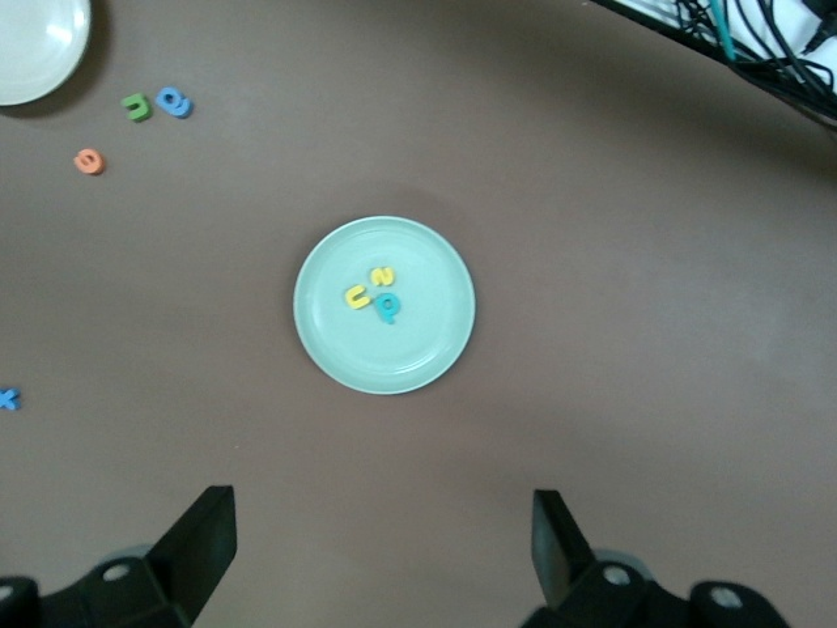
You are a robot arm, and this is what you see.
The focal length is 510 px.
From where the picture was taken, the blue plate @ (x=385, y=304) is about 23 in away.
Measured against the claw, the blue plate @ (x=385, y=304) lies left.
